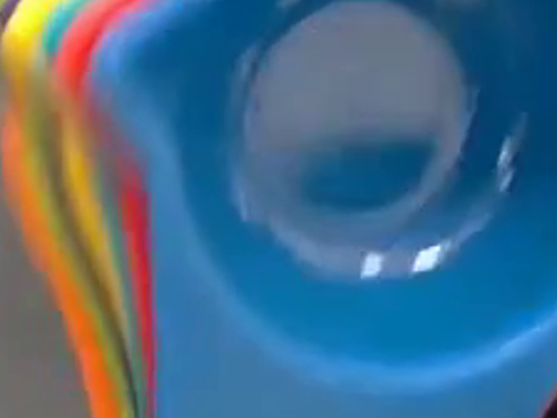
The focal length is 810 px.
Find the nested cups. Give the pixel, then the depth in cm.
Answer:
[381, 210], 12.1 cm

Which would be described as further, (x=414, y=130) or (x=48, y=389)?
(x=48, y=389)

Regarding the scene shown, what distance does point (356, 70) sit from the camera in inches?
4.71

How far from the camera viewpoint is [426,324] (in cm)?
9.9

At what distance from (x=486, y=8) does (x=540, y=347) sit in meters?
0.043

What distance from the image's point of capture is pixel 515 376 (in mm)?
94

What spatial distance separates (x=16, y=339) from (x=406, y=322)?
8.3 cm

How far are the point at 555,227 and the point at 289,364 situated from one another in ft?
0.130

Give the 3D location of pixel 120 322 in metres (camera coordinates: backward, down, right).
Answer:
(-0.085, 0.012, -0.017)

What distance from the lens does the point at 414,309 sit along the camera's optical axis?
102mm

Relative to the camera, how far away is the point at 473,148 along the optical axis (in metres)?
0.118

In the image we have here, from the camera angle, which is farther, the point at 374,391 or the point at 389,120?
the point at 389,120

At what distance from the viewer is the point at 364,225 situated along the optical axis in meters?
0.120

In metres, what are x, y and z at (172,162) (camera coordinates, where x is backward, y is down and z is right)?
(-0.076, -0.004, -0.010)

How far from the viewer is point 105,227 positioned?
0.080 meters

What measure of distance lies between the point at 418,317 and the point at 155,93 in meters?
0.045

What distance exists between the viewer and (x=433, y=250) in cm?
11.3

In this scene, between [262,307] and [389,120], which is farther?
[389,120]
